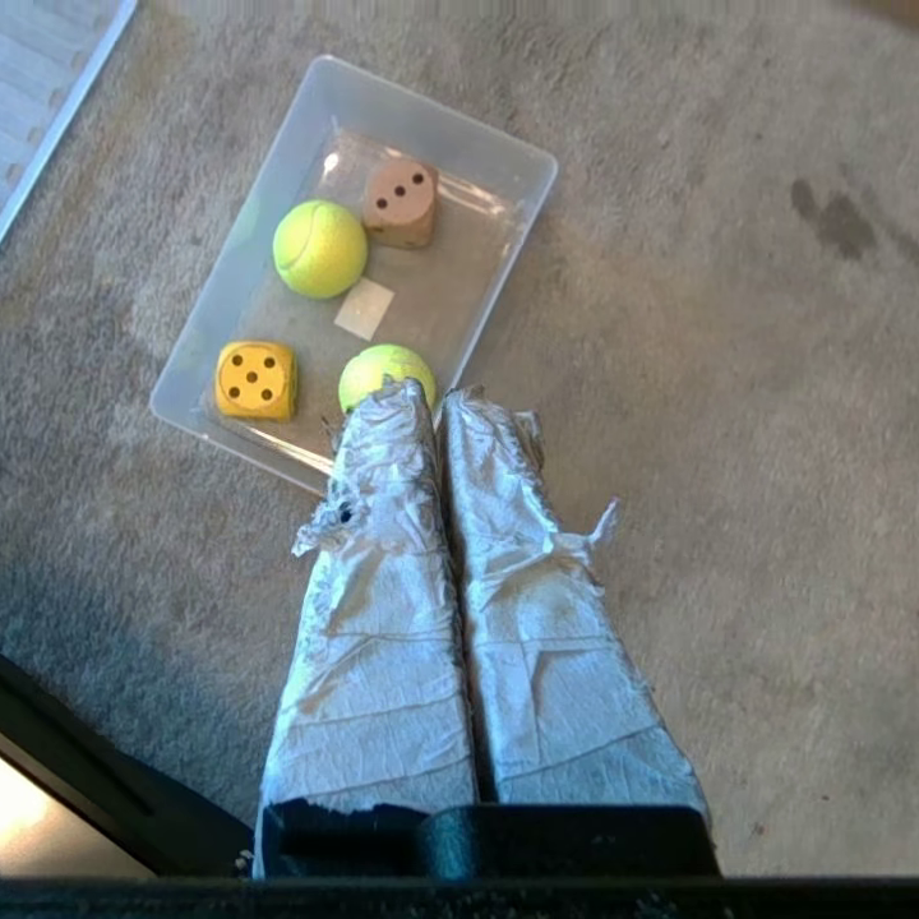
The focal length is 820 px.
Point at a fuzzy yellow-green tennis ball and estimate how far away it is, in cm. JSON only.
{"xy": [317, 234], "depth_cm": 54.3}
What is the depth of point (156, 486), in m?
0.604
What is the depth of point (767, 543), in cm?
59.2
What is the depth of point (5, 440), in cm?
60.9
